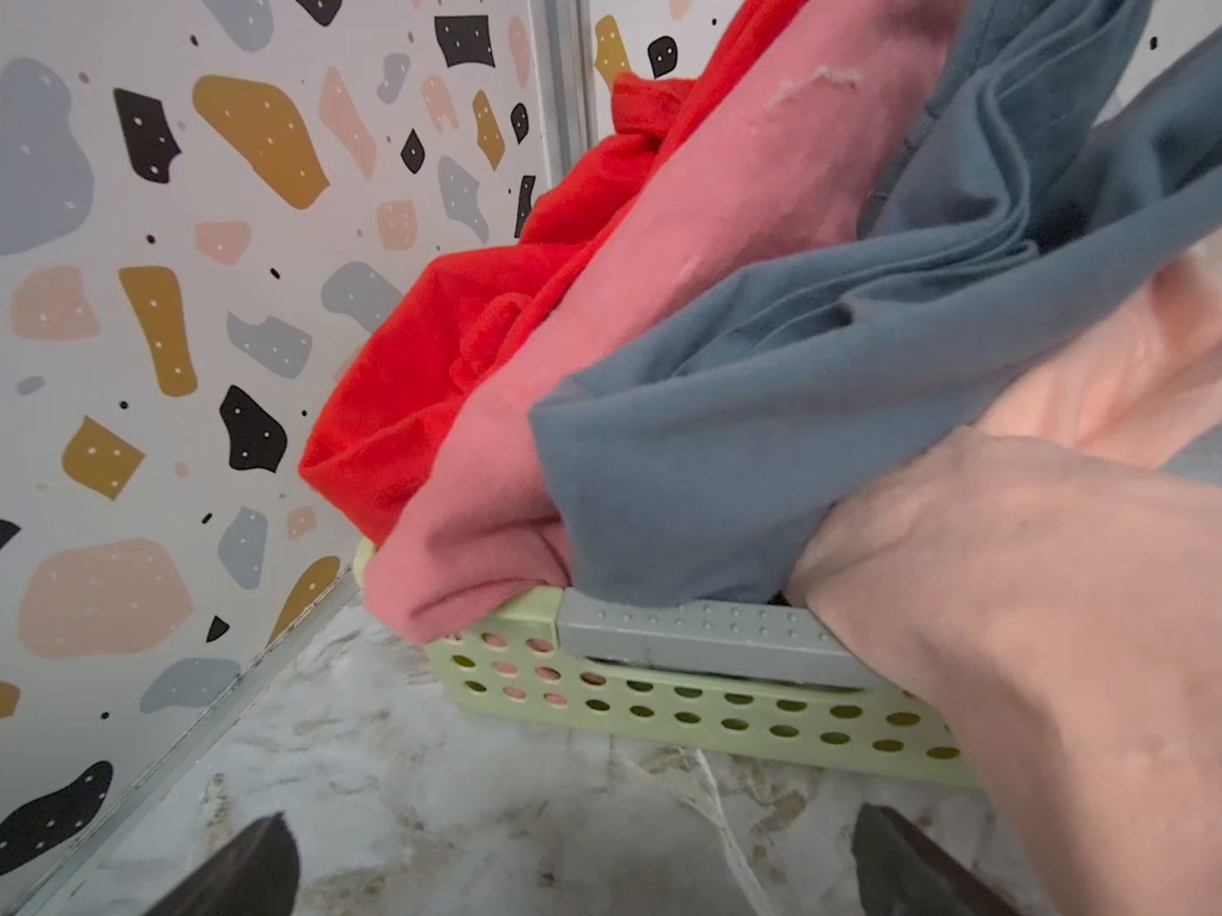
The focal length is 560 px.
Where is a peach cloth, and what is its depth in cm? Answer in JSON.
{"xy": [1088, 696], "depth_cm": 7.4}
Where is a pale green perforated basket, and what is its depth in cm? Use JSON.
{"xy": [696, 705], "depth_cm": 17.2}
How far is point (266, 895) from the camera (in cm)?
8.6
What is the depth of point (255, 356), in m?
0.28
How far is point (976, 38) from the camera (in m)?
0.12
